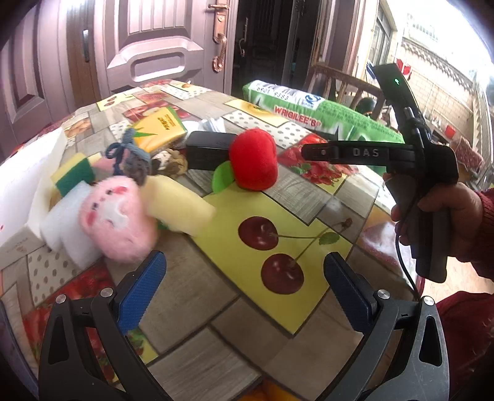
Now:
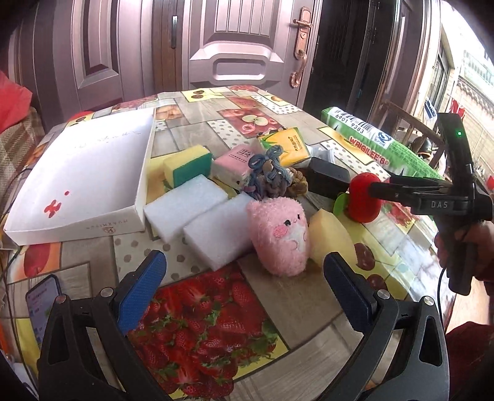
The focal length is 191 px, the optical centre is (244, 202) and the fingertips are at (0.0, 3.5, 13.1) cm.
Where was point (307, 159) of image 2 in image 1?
[186, 135]
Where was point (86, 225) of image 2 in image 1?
[5, 250]
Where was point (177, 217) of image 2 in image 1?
[58, 225]
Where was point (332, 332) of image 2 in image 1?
[212, 335]
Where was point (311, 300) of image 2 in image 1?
[178, 295]
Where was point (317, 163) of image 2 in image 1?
[194, 136]
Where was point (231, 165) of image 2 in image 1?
[103, 164]
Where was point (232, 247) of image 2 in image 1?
[88, 244]
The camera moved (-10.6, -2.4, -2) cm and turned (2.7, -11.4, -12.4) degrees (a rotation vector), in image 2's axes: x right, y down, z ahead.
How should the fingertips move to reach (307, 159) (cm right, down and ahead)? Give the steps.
Same point in image 1: (186, 135)
Lens distortion: too large to triangulate
Depth ≈ 27.0 cm
Right of the camera ≈ 9.5 cm
Down from the camera ≈ -6.4 cm
From the fingertips = (right, down, depth) - fingertips = (9.5, -6.4, 27.0) - (0.0, 3.5, 13.1) = (9.5, -9.9, 13.9) cm
Would the fingertips close on that exact spot? no
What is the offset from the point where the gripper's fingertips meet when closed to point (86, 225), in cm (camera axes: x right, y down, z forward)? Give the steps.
Same point in image 1: (5, 250)
Lens distortion: too large to triangulate
Depth ≈ 15.0 cm
Right of the camera ≈ -16.8 cm
Down from the camera ≈ 2.5 cm
From the fingertips = (right, down, depth) - fingertips = (-16.8, 2.5, 15.0) - (0.0, 3.5, 13.1) = (-16.8, -1.0, 1.9) cm
Would the fingertips close on that exact spot? no
